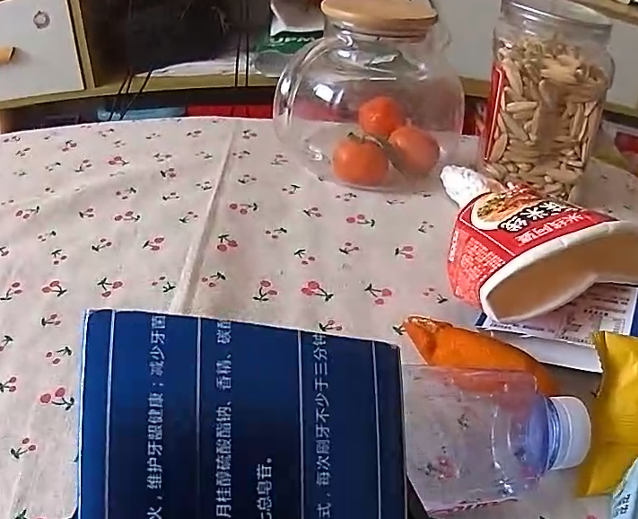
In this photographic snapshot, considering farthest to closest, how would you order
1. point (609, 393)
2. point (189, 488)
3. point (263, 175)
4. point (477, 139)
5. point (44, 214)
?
point (477, 139), point (263, 175), point (44, 214), point (609, 393), point (189, 488)

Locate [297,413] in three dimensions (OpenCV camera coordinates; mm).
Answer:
(-3, 26, 92)

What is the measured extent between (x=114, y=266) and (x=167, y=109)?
28.77 inches

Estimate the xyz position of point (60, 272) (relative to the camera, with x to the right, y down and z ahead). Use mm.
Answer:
(-160, 5, 319)

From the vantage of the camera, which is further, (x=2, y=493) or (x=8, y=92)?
(x=8, y=92)

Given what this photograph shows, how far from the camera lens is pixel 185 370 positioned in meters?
0.091

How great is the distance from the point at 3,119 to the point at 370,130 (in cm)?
88.8

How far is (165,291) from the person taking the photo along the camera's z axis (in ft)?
1.007

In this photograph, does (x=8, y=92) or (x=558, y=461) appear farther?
(x=8, y=92)

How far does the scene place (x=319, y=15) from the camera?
907 mm

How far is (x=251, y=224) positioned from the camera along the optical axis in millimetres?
362

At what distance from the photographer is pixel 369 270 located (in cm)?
33.6

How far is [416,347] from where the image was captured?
268 millimetres

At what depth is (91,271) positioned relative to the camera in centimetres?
32.0

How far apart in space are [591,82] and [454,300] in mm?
192

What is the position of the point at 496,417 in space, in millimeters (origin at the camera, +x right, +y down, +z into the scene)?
(71, 60, 204)

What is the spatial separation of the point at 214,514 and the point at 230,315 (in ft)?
0.715

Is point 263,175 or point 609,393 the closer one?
point 609,393

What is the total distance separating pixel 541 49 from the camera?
1.131ft

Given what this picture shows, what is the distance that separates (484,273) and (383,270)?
96 mm

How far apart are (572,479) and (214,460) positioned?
20.9 centimetres

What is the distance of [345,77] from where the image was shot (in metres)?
0.372

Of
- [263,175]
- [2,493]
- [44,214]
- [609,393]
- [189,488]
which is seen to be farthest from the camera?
[263,175]
